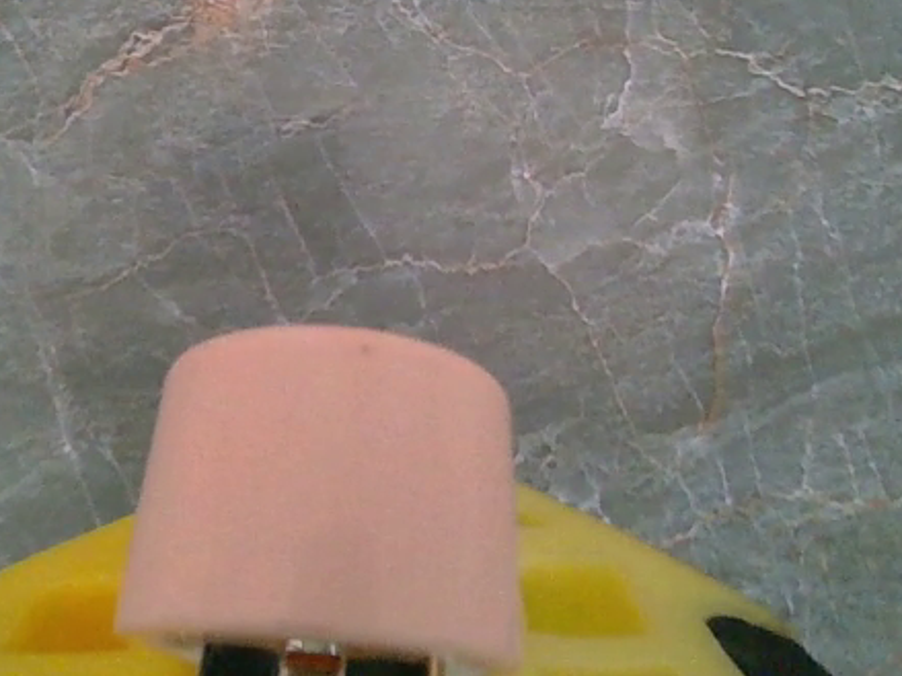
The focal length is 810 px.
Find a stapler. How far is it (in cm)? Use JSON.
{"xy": [333, 506], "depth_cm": 5.2}
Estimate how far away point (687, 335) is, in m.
0.131
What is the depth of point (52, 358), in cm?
12.0
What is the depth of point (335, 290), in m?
0.124
